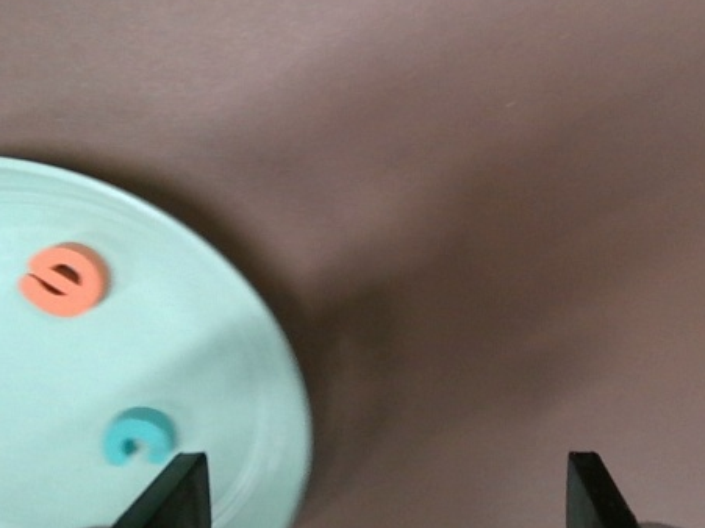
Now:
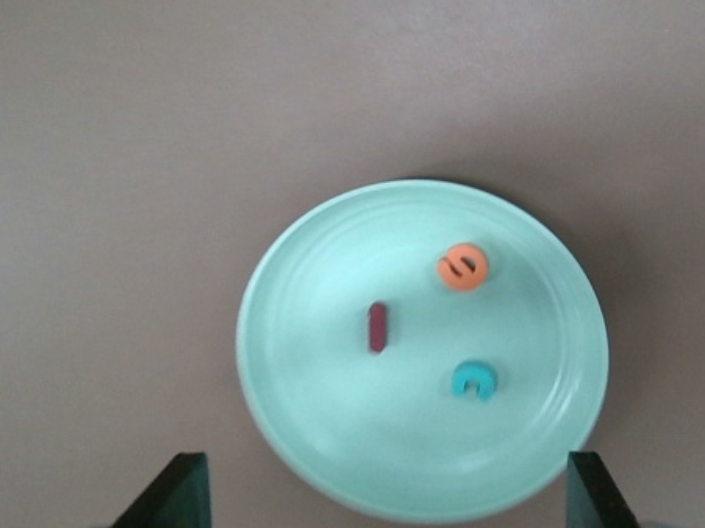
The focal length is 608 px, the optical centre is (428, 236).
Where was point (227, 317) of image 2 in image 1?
out of view
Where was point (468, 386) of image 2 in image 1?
[130, 449]
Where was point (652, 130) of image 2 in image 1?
[304, 31]
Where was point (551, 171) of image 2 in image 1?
[167, 114]
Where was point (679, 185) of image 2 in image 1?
[363, 108]
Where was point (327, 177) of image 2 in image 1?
out of view
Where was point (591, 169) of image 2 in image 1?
[228, 103]
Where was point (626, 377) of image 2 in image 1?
[357, 391]
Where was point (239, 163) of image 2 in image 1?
out of view
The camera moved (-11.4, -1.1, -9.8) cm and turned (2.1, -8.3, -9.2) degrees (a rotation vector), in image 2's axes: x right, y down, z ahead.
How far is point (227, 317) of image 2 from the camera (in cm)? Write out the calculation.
Match in image 1: out of view, so can't triangulate
Depth ≈ 34.6 cm
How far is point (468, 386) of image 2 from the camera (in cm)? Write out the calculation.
Match in image 1: (130, 449)
Lens distortion: small
Without the rotation = (130, 449) rotated by (-2.1, 8.3, 9.2) degrees = (200, 419)
Parallax in x = 200 - 468 = -268 px
Pixels from centre = 200 - 428 = -228 px
Depth = (focal length × move right - pixels from centre × move ahead) / parallax = (608 × (-11.4) - (-228) × (-9.8)) / (-268) = (-6931.2 - 2234.4) / (-268) = -9165.6 / (-268) = 34.2 cm
